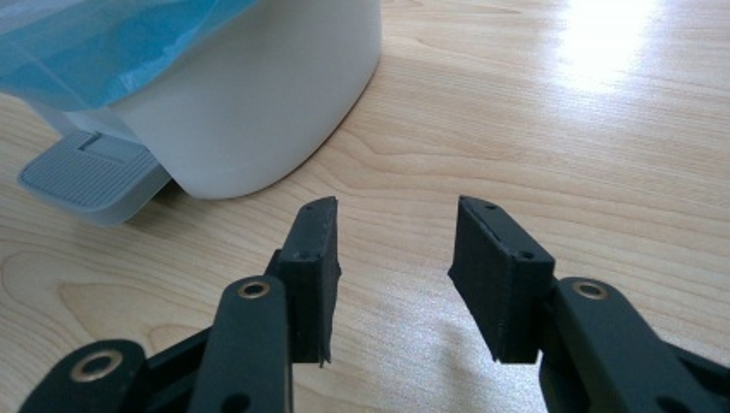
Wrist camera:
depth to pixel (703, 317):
125 mm
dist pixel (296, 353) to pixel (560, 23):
265 mm
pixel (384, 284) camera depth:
147 mm
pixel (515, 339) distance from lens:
76 mm
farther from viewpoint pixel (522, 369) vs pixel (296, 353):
pixel (522, 369)
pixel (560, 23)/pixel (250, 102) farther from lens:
pixel (560, 23)
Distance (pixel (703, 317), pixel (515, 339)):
97 mm
